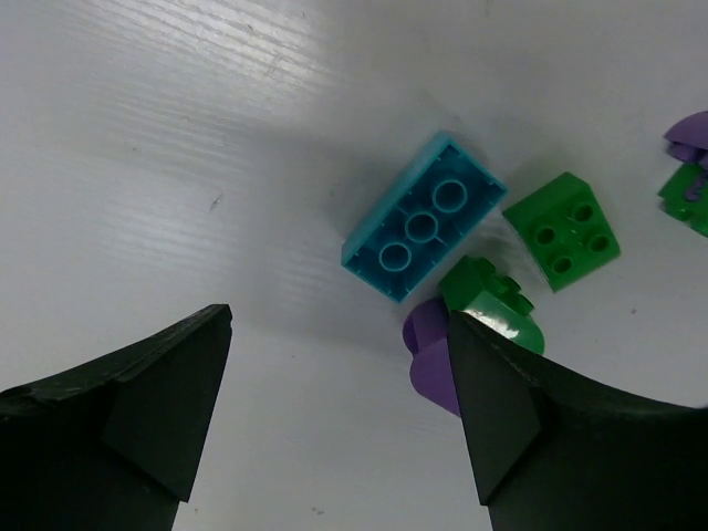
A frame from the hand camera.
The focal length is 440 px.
**Question:** From the camera's view, does putting your hand on the right side of the teal brick at (424, 218) and pushing move the teal brick at (424, 218) toward the green brick at (564, 230)? Format: JSON
**Answer:** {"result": "no"}

**Question:** Hit the green brick at (564, 230) sideways toward the farthest side edge of the frame. Which way is that, left or right? Format: JSON
**Answer:** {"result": "left"}

